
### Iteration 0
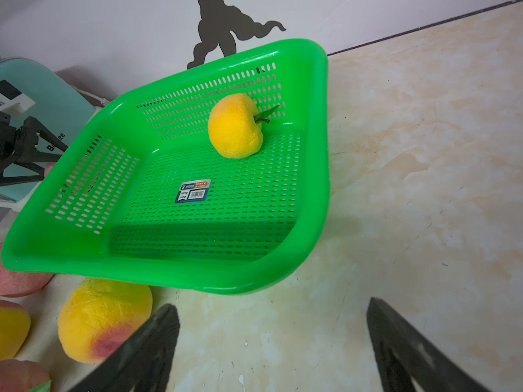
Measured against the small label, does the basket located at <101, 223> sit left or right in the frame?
Left
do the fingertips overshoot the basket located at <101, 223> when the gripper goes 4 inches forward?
No
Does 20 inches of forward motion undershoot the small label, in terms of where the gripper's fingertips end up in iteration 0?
No

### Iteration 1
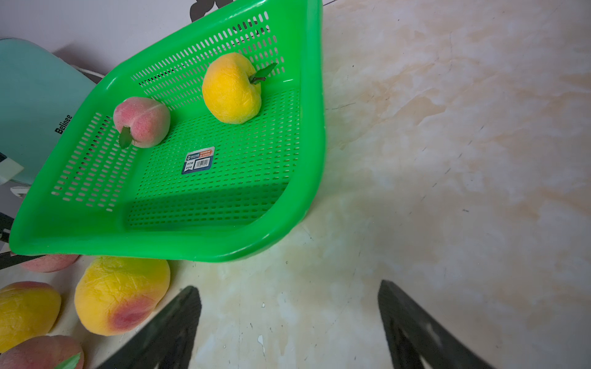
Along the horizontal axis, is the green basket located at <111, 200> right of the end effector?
No
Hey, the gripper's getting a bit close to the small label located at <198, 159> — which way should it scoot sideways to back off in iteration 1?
Right
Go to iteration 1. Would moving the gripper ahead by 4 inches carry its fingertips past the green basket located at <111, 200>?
No
